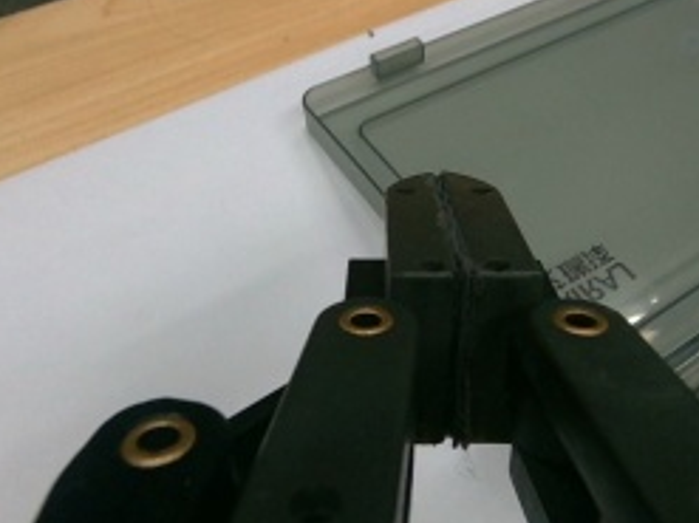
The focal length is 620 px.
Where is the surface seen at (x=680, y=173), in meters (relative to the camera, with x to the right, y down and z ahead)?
(0.112, -0.030, 0.199)

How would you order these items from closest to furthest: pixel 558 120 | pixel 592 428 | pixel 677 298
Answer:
pixel 592 428, pixel 677 298, pixel 558 120

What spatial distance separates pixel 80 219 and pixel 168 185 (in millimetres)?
28

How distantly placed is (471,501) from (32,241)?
5.75 inches

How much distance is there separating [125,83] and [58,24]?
47 millimetres

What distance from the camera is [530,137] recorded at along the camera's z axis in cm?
20.7

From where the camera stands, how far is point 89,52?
0.835 ft

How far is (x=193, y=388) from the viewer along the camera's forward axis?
6.66 inches

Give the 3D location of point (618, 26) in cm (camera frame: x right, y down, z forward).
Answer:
(10.8, -9.4, 23.7)

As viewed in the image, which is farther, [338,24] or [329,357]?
[338,24]

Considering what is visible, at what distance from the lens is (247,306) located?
18.1 centimetres

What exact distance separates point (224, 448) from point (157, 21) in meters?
0.244

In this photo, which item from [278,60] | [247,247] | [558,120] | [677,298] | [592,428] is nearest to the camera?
[592,428]

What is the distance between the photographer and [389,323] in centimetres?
7.7

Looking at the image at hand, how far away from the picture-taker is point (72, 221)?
0.193 meters

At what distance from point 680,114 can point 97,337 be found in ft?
0.685

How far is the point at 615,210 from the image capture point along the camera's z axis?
189mm

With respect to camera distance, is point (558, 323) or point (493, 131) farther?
point (493, 131)

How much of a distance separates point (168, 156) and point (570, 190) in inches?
5.19

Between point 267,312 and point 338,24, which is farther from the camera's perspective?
point 338,24

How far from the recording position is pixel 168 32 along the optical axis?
0.856 feet

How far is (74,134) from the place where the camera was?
0.234 m

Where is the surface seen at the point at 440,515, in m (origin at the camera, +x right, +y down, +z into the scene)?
(0.023, 0.064, 0.154)
